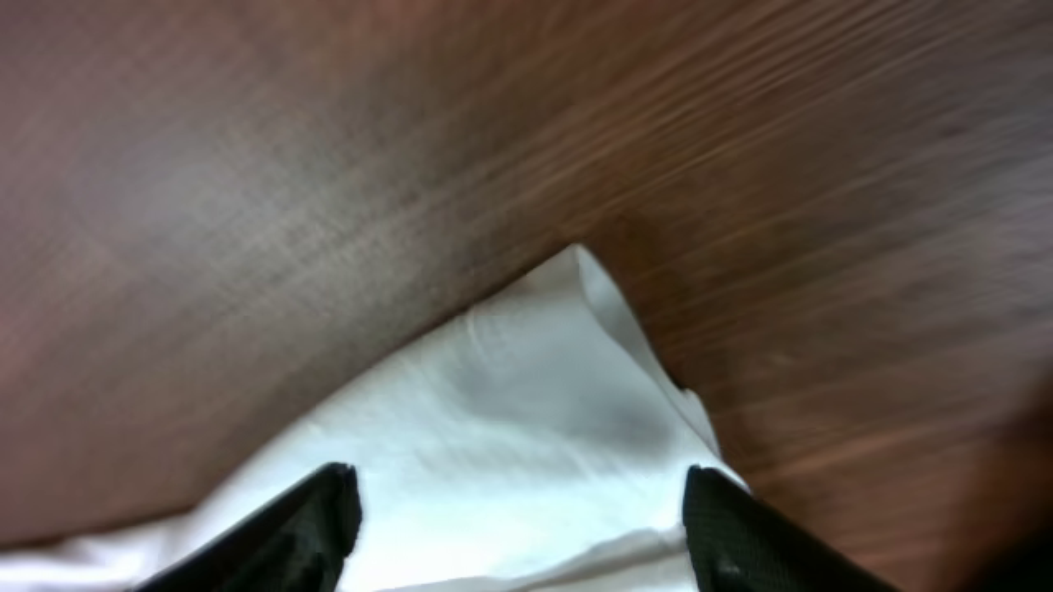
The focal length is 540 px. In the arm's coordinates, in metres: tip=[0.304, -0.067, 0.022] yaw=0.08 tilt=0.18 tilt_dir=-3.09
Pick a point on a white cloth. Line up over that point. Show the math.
White cloth: at (520, 434)
Where the gripper would land: (540, 413)
Offset right in the image ≈ -0.005 m
Offset up in the image ≈ -0.007 m
Image right, in the arm's axes = (cos(yaw), sin(yaw)) = (cos(0.08), sin(0.08)) = (0.997, 0.080)
Image up, in the arm's axes = (-sin(yaw), cos(yaw)) = (-0.080, 0.997)
Move = offset right × image right + offset up × image up = -0.005 × (0.997, 0.080) + (-0.007) × (-0.080, 0.997) = (-0.004, -0.007) m
Goal = tip + move = (0.304, -0.067) + (-0.004, -0.007) = (0.300, -0.074) m
Distance to move = √((-0.004)² + (-0.007)²) = 0.008 m
Already lined up (within 0.02 m)? 0.008 < 0.02, so yes
